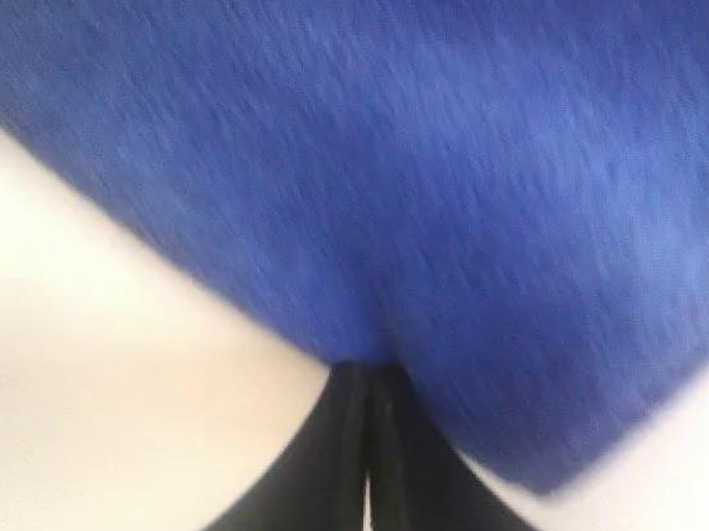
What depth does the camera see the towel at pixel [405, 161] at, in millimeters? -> 106 mm
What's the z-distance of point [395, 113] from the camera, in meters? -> 0.105 m
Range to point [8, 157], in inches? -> 5.0 in
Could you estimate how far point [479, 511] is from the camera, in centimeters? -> 7.2 cm
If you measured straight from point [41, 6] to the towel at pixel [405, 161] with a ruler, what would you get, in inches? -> 2.8 in
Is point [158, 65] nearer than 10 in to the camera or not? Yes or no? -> yes
